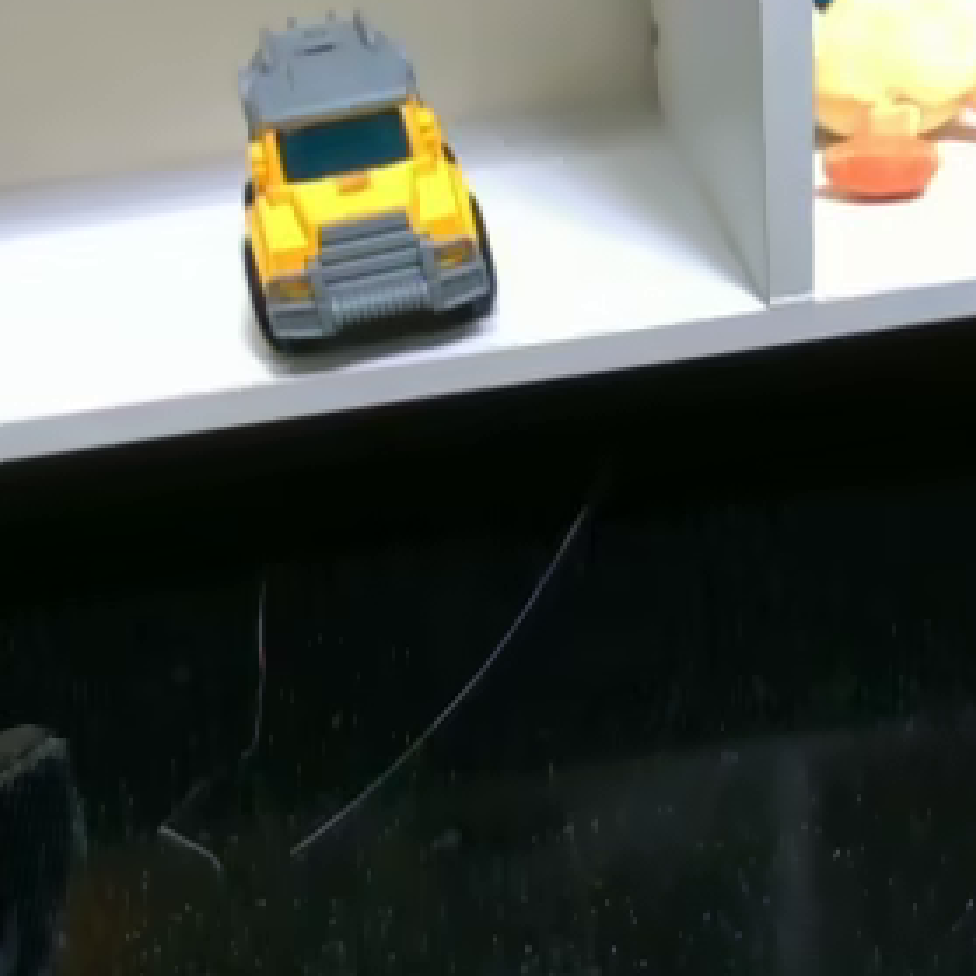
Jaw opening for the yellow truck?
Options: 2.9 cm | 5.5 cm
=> 5.5 cm
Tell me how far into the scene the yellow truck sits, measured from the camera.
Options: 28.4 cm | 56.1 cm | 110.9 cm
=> 28.4 cm
